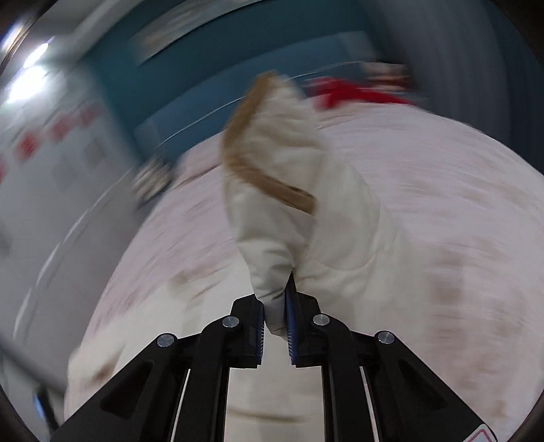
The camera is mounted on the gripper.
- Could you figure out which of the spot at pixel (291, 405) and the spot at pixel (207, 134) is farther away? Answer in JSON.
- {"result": "spot at pixel (207, 134)"}
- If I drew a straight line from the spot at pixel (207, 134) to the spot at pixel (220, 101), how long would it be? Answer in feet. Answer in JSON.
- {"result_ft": 0.9}
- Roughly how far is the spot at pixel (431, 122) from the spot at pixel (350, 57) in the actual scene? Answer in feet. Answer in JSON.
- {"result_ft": 3.4}
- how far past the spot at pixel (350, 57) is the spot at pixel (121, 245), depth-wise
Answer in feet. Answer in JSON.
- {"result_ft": 0.9}
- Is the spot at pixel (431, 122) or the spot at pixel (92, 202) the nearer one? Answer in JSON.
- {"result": "spot at pixel (431, 122)"}
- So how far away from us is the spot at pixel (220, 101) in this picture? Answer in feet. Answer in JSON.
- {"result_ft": 4.6}
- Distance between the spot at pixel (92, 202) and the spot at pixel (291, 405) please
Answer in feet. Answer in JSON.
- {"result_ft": 6.2}
